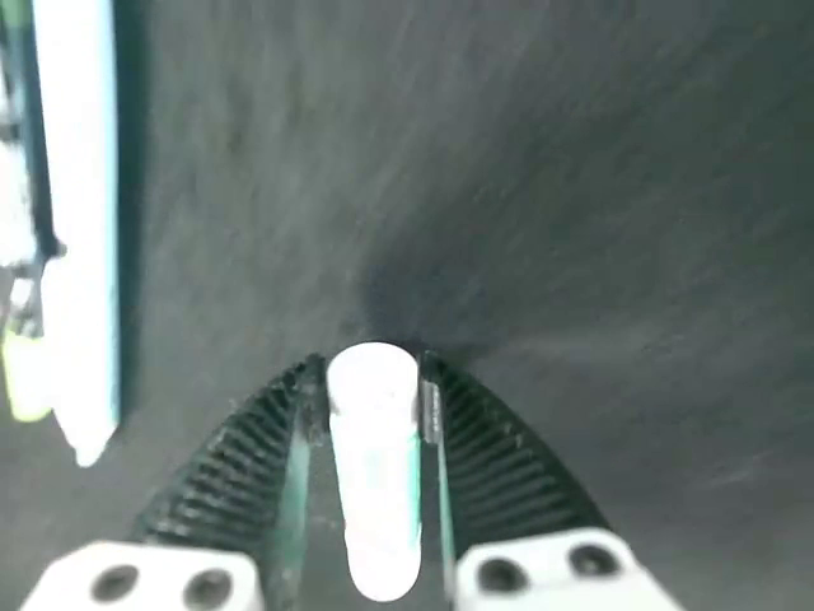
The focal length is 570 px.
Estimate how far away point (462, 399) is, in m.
0.12
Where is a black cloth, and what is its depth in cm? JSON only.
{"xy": [572, 191], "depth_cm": 10.6}
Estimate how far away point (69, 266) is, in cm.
11.6
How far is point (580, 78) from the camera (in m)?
0.10
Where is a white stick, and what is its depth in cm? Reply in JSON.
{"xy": [377, 484], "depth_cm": 12.8}
